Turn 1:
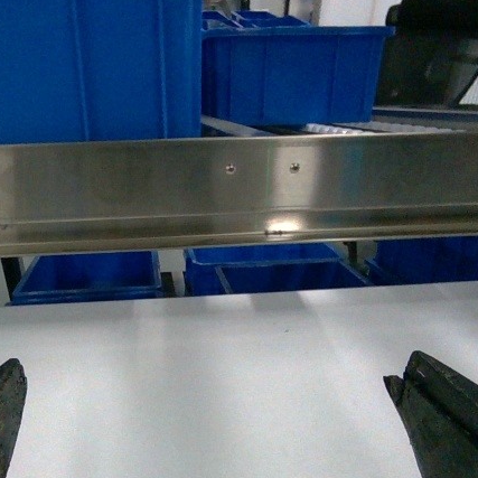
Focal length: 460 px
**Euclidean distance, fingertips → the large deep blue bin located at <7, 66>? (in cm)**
35.7 centimetres

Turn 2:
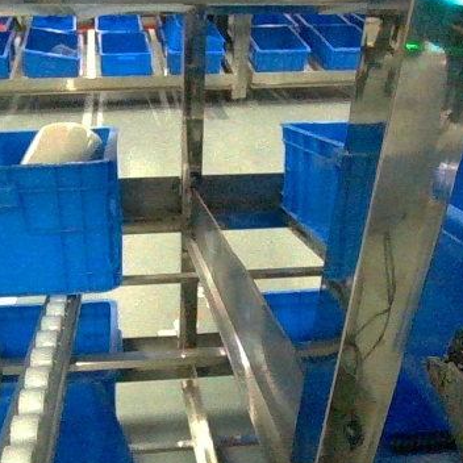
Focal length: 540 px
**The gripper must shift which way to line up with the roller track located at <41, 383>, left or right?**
left

